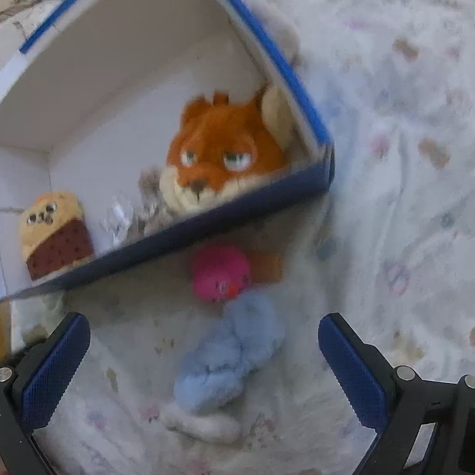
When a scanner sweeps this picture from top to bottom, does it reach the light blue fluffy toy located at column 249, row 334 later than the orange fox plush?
yes
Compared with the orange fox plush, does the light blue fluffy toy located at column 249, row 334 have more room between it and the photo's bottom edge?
no
